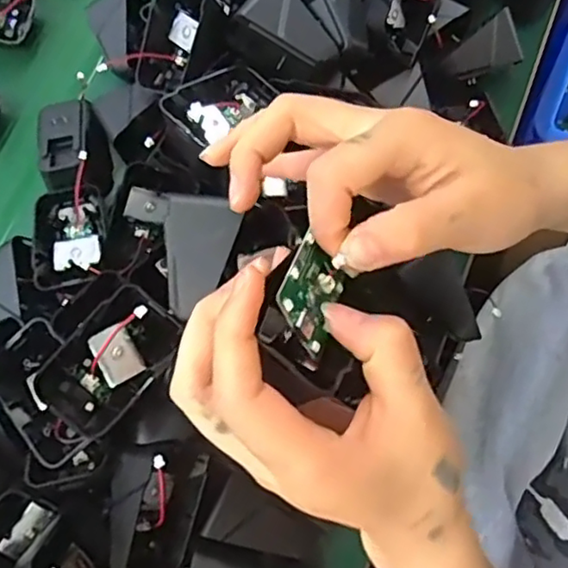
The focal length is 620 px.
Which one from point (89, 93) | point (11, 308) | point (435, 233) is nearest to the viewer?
point (435, 233)

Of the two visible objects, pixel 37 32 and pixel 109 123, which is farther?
pixel 37 32

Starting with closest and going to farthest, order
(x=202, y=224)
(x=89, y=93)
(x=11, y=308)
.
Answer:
(x=202, y=224), (x=11, y=308), (x=89, y=93)

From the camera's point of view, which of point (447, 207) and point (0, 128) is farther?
point (0, 128)

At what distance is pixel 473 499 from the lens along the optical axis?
41.8cm

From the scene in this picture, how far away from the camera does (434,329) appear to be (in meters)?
0.398

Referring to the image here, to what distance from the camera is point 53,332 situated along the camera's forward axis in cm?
33.6

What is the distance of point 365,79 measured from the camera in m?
0.403

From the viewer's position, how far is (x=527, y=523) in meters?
0.308

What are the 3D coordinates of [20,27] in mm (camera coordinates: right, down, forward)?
(-192, -188, 437)

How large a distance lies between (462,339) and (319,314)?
7.10 inches

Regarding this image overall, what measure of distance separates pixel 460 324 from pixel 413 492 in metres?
0.170

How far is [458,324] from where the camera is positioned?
38.9 cm

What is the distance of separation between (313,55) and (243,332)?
22.4 centimetres

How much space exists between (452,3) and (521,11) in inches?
2.78

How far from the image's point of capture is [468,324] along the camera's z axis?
385 mm

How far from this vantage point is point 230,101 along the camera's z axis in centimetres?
36.2

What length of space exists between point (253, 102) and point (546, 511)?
0.874 feet

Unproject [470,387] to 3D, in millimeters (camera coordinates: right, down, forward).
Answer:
(137, 74, 463)

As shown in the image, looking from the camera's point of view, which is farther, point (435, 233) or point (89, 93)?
point (89, 93)

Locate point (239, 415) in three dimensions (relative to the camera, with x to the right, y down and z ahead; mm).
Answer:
(-14, 41, 208)

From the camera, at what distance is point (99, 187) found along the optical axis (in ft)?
1.383

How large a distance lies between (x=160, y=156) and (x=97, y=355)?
113 mm
